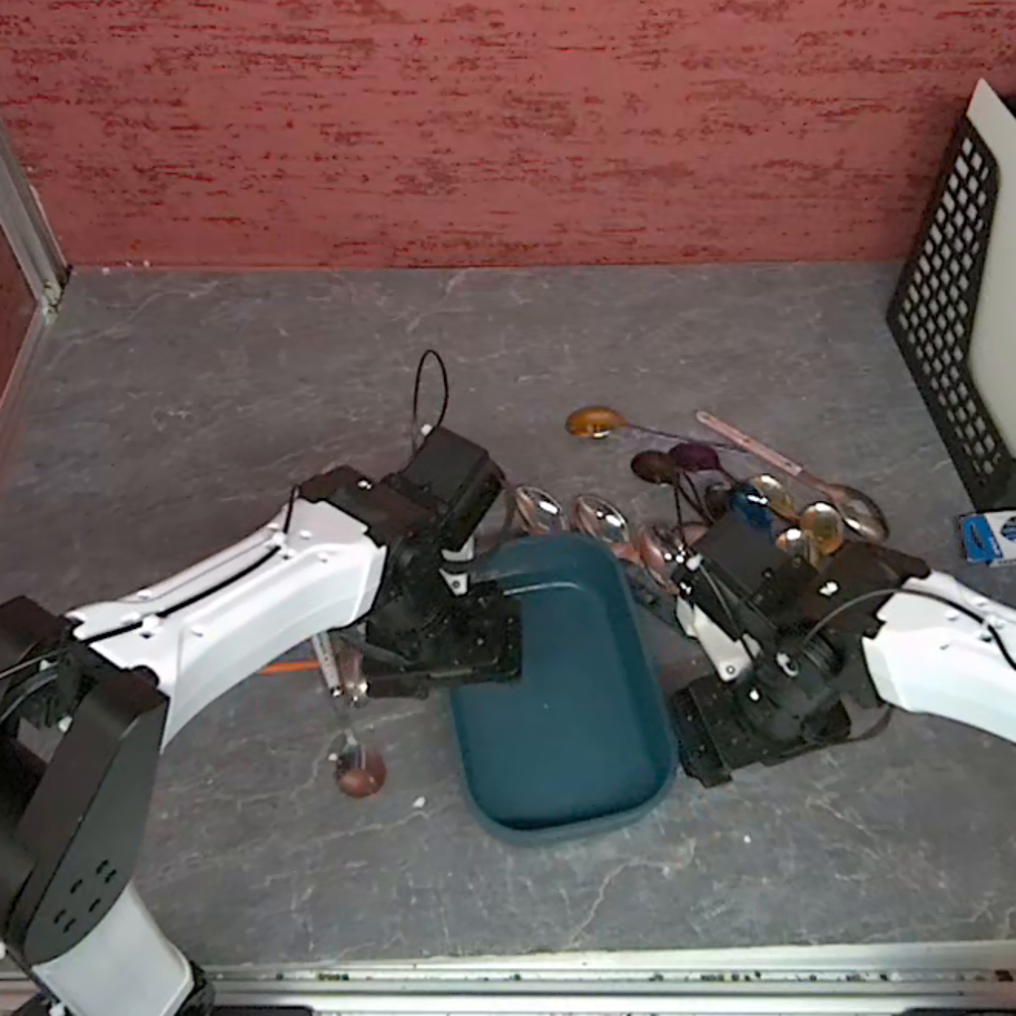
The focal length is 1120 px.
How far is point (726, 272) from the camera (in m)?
1.242
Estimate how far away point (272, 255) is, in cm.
125.2
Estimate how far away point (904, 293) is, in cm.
115.5
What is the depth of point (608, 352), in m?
1.168
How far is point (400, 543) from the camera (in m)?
0.639
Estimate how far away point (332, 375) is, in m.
1.146
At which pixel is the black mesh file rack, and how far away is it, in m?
(947, 315), 1.067 m
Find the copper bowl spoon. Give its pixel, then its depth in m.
(361, 771), 0.865 m
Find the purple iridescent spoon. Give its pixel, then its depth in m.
(686, 457), 1.077 m
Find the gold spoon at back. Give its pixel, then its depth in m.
(602, 421), 1.113 m
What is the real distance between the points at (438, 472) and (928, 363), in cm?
59.6
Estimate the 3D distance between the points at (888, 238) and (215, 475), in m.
0.751
